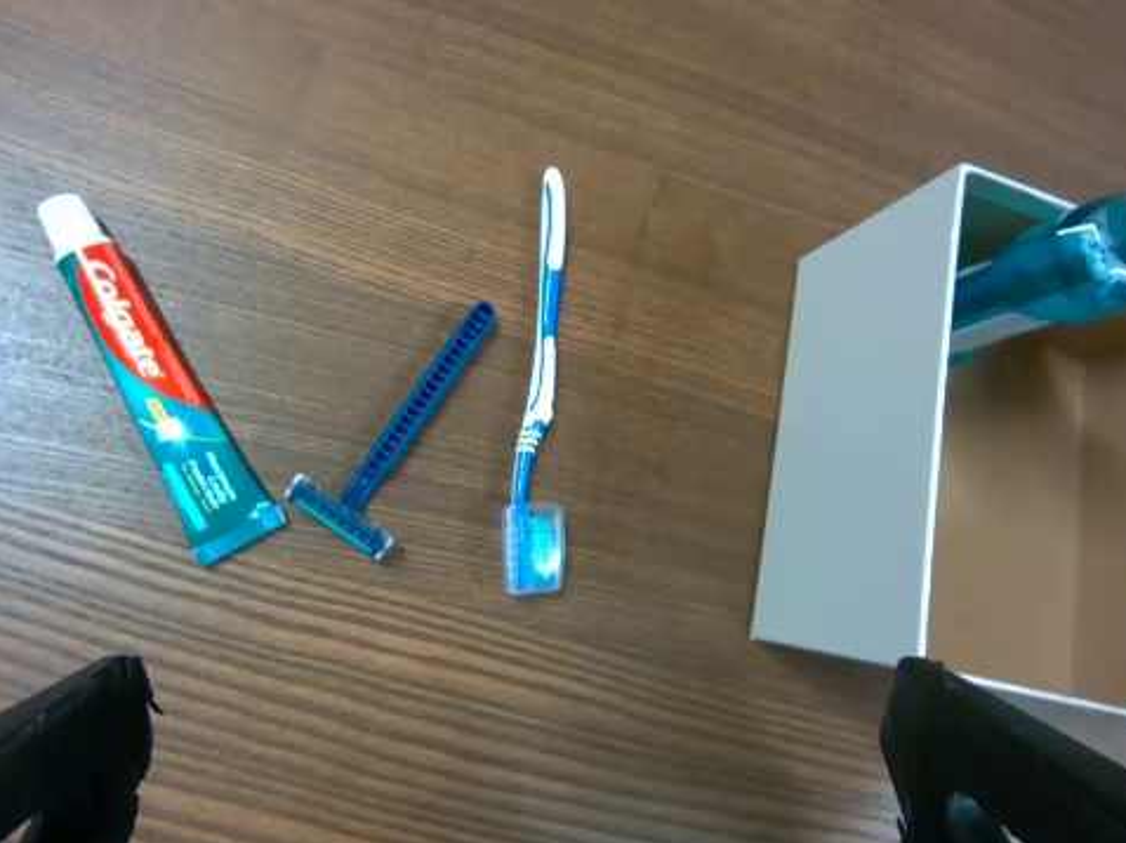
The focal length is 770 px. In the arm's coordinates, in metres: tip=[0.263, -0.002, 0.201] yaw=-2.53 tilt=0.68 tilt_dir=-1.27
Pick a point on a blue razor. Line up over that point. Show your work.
Blue razor: at (340, 514)
Where the gripper would land: (383, 607)
Offset right in the image ≈ -0.018 m
Offset up in the image ≈ 0.036 m
Image right, in the arm's axes = (cos(yaw), sin(yaw)) = (cos(-2.53), sin(-2.53)) = (-0.819, -0.574)
Image up, in the arm's axes = (-sin(yaw), cos(yaw)) = (0.574, -0.819)
Move = offset right × image right + offset up × image up = -0.018 × (-0.819, -0.574) + 0.036 × (0.574, -0.819) = (0.035, -0.019) m
Goal = tip + move = (0.263, -0.002) + (0.035, -0.019) = (0.298, -0.021) m
Distance to move = √(0.035² + (-0.019)²) = 0.040 m
Lined up already (within 0.02 m)? 0.040 ≥ 0.02, so no
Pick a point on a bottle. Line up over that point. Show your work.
Bottle: at (1098, 262)
Where the gripper would land: (383, 607)
Offset right in the image ≈ 0.216 m
Offset up in the image ≈ 0.116 m
Image right, in the arm's axes = (cos(yaw), sin(yaw)) = (cos(-2.53), sin(-2.53)) = (-0.819, -0.574)
Image up, in the arm's axes = (-sin(yaw), cos(yaw)) = (0.574, -0.819)
Move = offset right × image right + offset up × image up = 0.216 × (-0.819, -0.574) + 0.116 × (0.574, -0.819) = (-0.110, -0.219) m
Goal = tip + move = (0.263, -0.002) + (-0.110, -0.219) = (0.153, -0.221) m
Distance to move = √((-0.110)² + (-0.219)²) = 0.245 m
Lined up already (within 0.02 m)? 0.245 ≥ 0.02, so no
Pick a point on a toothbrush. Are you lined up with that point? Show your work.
Toothbrush: at (533, 519)
Where the gripper would land: (383, 607)
Offset right in the image ≈ 0.059 m
Offset up in the image ≈ 0.036 m
Image right, in the arm's axes = (cos(yaw), sin(yaw)) = (cos(-2.53), sin(-2.53)) = (-0.819, -0.574)
Image up, in the arm's axes = (-sin(yaw), cos(yaw)) = (0.574, -0.819)
Move = offset right × image right + offset up × image up = 0.059 × (-0.819, -0.574) + 0.036 × (0.574, -0.819) = (-0.028, -0.063) m
Goal = tip + move = (0.263, -0.002) + (-0.028, -0.063) = (0.235, -0.065) m
Distance to move = √((-0.028)² + (-0.063)²) = 0.069 m
Lined up (within 0.02 m)? 0.069 ≥ 0.02, so no
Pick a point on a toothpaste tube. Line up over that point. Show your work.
Toothpaste tube: at (224, 505)
Where the gripper would land: (383, 607)
Offset right in the image ≈ -0.060 m
Offset up in the image ≈ 0.037 m
Image right, in the arm's axes = (cos(yaw), sin(yaw)) = (cos(-2.53), sin(-2.53)) = (-0.819, -0.574)
Image up, in the arm's axes = (-sin(yaw), cos(yaw)) = (0.574, -0.819)
Move = offset right × image right + offset up × image up = -0.060 × (-0.819, -0.574) + 0.037 × (0.574, -0.819) = (0.070, 0.004) m
Goal = tip + move = (0.263, -0.002) + (0.070, 0.004) = (0.333, 0.002) m
Distance to move = √(0.070² + 0.004²) = 0.070 m
Lined up already (within 0.02 m)? 0.070 ≥ 0.02, so no
